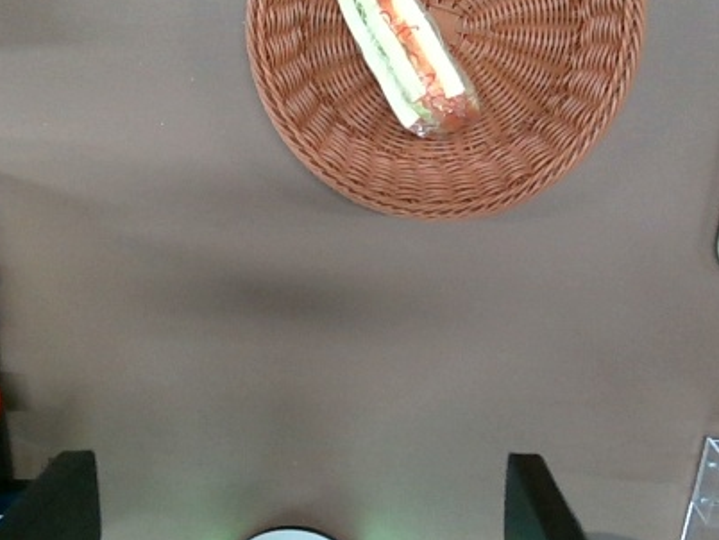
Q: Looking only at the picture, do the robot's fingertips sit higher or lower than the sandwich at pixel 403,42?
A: lower
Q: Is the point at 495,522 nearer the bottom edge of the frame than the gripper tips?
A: yes
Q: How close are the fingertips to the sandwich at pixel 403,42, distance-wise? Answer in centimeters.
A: 37.1 cm
